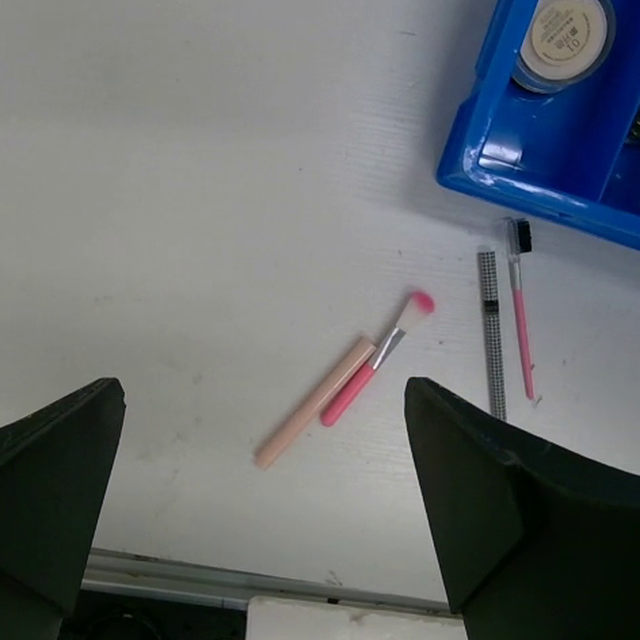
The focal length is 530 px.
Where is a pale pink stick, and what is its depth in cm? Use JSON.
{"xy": [362, 350], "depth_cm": 39.2}
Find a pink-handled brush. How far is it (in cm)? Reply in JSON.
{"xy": [419, 308], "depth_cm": 38.7}
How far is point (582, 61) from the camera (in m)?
0.325
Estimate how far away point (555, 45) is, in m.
0.324
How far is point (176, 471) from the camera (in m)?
0.424
